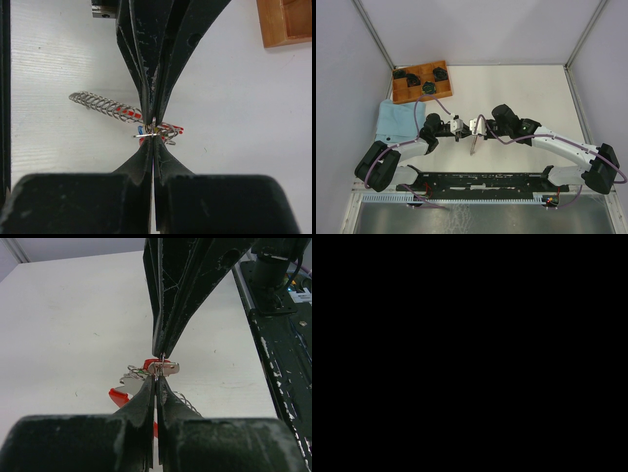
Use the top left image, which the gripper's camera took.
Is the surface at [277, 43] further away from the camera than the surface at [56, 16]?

Yes

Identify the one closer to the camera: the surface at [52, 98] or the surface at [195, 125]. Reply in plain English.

Comparing how far the surface at [52, 98] and the surface at [195, 125] are from the camera, the nearer is the surface at [52, 98].

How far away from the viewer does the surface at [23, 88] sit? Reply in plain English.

The distance between the lens and the surface at [23, 88] is 25.3 centimeters.

